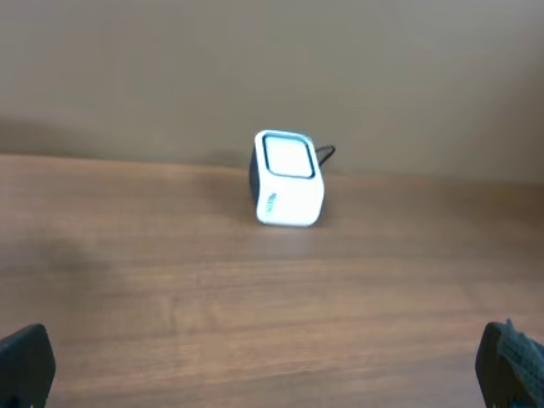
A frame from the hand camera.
Q1. Estimate depth: point (191, 80). Tell me briefly.
A1. 60.7 cm, roughly.

Q2. Estimate depth: point (365, 355). Tell me briefly.
A2. 42.0 cm, roughly.

Q3. Estimate depth: point (287, 269). Tell me briefly.
A3. 50.4 cm, roughly.

Q4. Estimate depth: point (527, 240). Tell me briefly.
A4. 70.1 cm, roughly.

